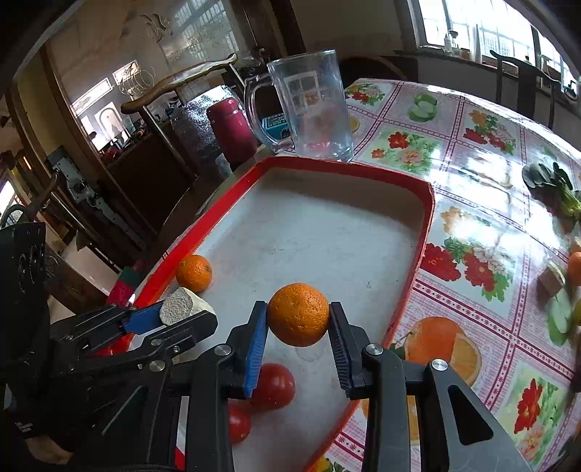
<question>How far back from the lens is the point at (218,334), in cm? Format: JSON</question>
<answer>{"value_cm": 16.8}</answer>
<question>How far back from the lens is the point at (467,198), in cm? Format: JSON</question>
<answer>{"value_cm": 18.6}</answer>
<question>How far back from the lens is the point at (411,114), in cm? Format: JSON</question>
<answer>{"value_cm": 28.0}</answer>
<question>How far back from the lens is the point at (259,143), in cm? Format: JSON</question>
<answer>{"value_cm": 44.7}</answer>
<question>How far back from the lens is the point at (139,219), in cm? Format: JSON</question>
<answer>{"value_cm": 95.6}</answer>
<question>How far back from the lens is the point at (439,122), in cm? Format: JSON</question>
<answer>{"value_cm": 25.5}</answer>
